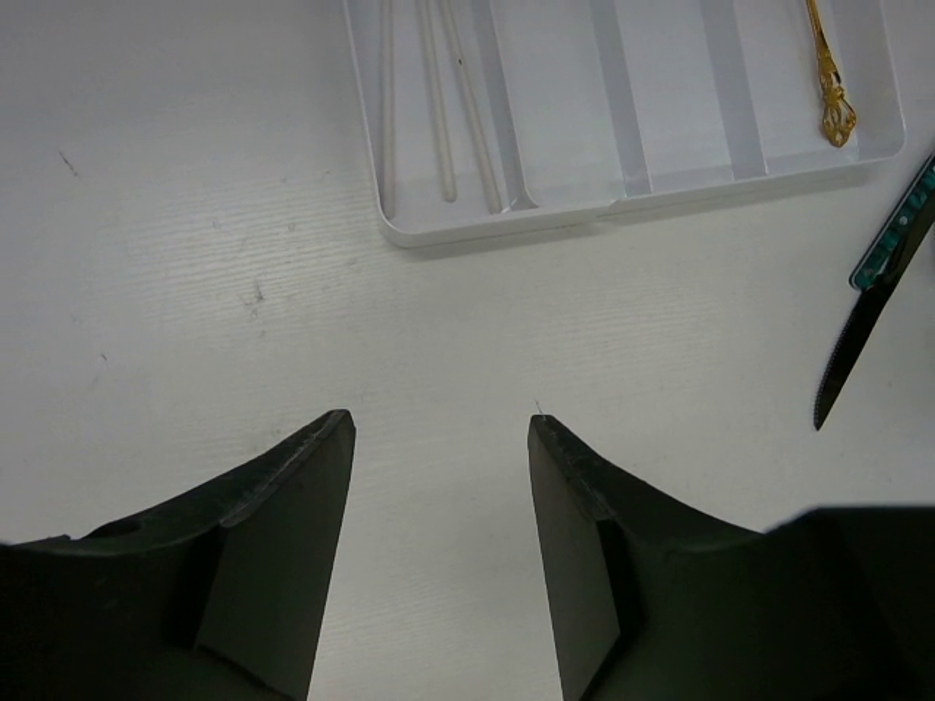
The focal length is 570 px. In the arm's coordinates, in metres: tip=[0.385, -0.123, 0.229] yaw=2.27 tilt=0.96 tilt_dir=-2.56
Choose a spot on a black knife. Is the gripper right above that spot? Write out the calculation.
Black knife: pixel (874, 298)
Going straight down, the gripper lands at: (396, 409)
Offset right in the picture ≈ 0.335 m
Offset up in the picture ≈ 0.079 m
Picture right, in the arm's axes = (cos(yaw), sin(yaw)) = (cos(2.27), sin(2.27)) = (-0.644, 0.765)
Picture up, in the arm's axes = (-sin(yaw), cos(yaw)) = (-0.765, -0.644)
Move = offset right × picture right + offset up × picture up = 0.335 × (-0.644, 0.765) + 0.079 × (-0.765, -0.644) = (-0.276, 0.205) m
Target = tip + move = (0.385, -0.123) + (-0.276, 0.205) = (0.109, 0.082) m
Distance to move = √((-0.276)² + 0.205²) = 0.344 m
Lined up (within 0.02 m)? 0.344 ≥ 0.02, so no
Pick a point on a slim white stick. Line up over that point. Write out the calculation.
Slim white stick: pixel (488, 181)
Going straight down, the gripper lands at: (396, 409)
Offset right in the picture ≈ 0.055 m
Offset up in the picture ≈ 0.145 m
Picture right, in the arm's axes = (cos(yaw), sin(yaw)) = (cos(2.27), sin(2.27)) = (-0.644, 0.765)
Picture up, in the arm's axes = (-sin(yaw), cos(yaw)) = (-0.765, -0.644)
Move = offset right × picture right + offset up × picture up = 0.055 × (-0.644, 0.765) + 0.145 × (-0.765, -0.644) = (-0.146, -0.051) m
Target = tip + move = (0.385, -0.123) + (-0.146, -0.051) = (0.239, -0.174) m
Distance to move = √((-0.146)² + (-0.051)²) = 0.155 m
Lined up to begin with (within 0.02 m)? 0.155 ≥ 0.02, so no
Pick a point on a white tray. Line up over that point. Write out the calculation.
White tray: pixel (621, 105)
Going straight down, the gripper lands at: (396, 409)
Offset right in the picture ≈ 0.144 m
Offset up in the picture ≈ 0.201 m
Picture right, in the arm's axes = (cos(yaw), sin(yaw)) = (cos(2.27), sin(2.27)) = (-0.644, 0.765)
Picture up, in the arm's axes = (-sin(yaw), cos(yaw)) = (-0.765, -0.644)
Move = offset right × picture right + offset up × picture up = 0.144 × (-0.644, 0.765) + 0.201 × (-0.765, -0.644) = (-0.247, -0.019) m
Target = tip + move = (0.385, -0.123) + (-0.247, -0.019) = (0.138, -0.142) m
Distance to move = √((-0.247)² + (-0.019)²) = 0.248 m
Lined up to begin with (within 0.02 m)? 0.248 ≥ 0.02, so no
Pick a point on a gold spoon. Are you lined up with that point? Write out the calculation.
Gold spoon: pixel (839, 120)
Going straight down, the gripper lands at: (396, 409)
Offset right in the picture ≈ 0.301 m
Offset up in the picture ≈ 0.201 m
Picture right, in the arm's axes = (cos(yaw), sin(yaw)) = (cos(2.27), sin(2.27)) = (-0.644, 0.765)
Picture up, in the arm's axes = (-sin(yaw), cos(yaw)) = (-0.765, -0.644)
Move = offset right × picture right + offset up × picture up = 0.301 × (-0.644, 0.765) + 0.201 × (-0.765, -0.644) = (-0.348, 0.101) m
Target = tip + move = (0.385, -0.123) + (-0.348, 0.101) = (0.037, -0.022) m
Distance to move = √((-0.348)² + 0.101²) = 0.362 m
Lined up (within 0.02 m)? 0.362 ≥ 0.02, so no
